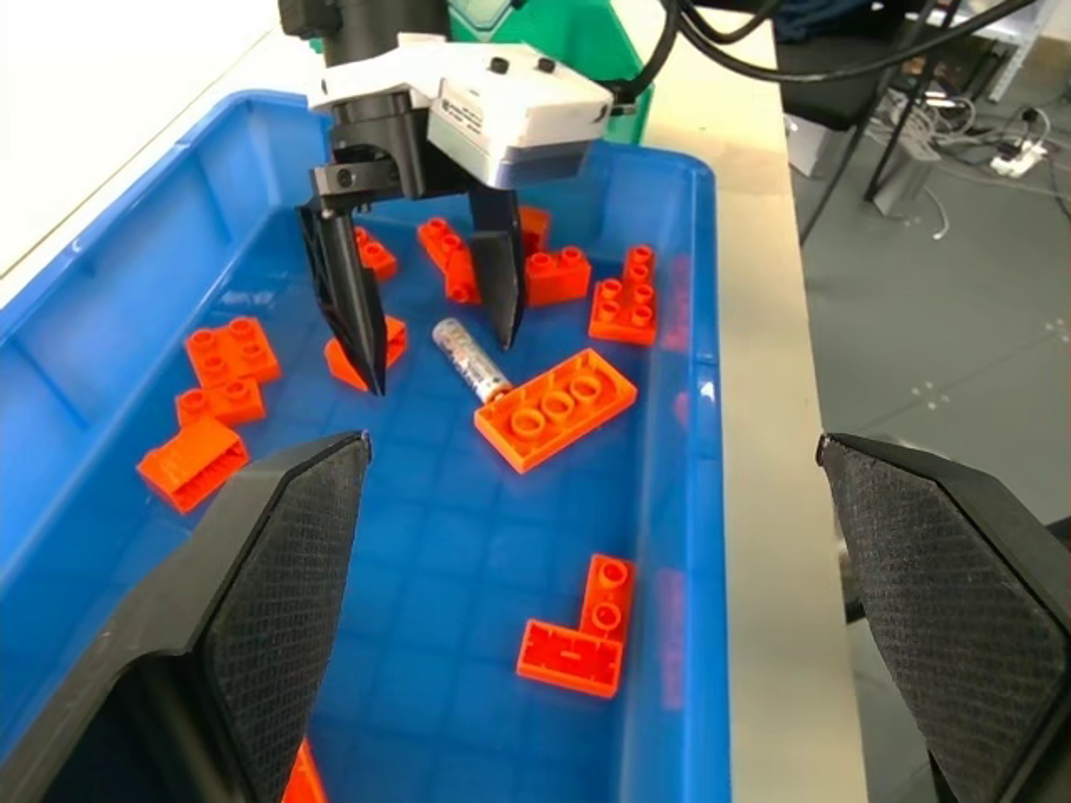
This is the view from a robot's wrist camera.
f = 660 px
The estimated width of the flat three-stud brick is three centimetres.
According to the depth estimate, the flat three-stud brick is twenty-six centimetres from the camera.
